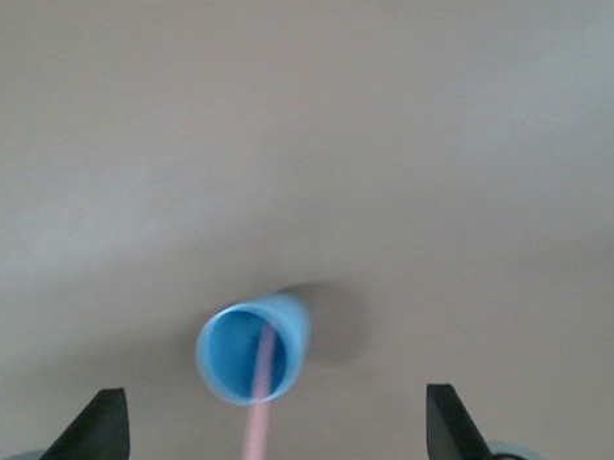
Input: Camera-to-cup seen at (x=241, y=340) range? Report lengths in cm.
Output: ~46.6 centimeters.
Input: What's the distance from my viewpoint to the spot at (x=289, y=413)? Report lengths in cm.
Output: ~50.4 centimeters.
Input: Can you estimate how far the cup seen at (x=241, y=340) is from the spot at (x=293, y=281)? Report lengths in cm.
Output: ~7.4 centimeters.
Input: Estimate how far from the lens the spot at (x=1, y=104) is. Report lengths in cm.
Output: ~53.3 centimeters.
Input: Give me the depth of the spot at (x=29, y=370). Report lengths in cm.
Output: ~55.2 centimeters.
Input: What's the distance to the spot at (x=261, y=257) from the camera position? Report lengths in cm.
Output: ~49.6 centimeters.
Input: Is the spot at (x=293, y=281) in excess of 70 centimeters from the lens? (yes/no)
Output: No.
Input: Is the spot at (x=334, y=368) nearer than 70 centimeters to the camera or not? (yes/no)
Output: Yes.
